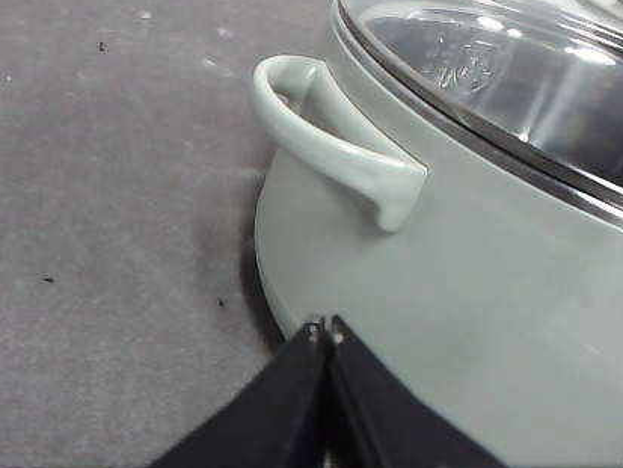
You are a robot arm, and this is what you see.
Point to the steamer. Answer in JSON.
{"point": [512, 304]}
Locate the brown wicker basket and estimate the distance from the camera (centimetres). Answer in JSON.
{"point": null, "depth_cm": null}
